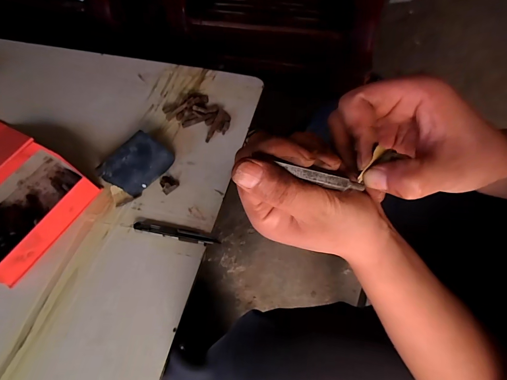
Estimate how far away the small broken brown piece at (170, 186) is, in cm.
54.4
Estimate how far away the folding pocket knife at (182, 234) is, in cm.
50.8
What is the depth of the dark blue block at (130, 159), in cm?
55.1
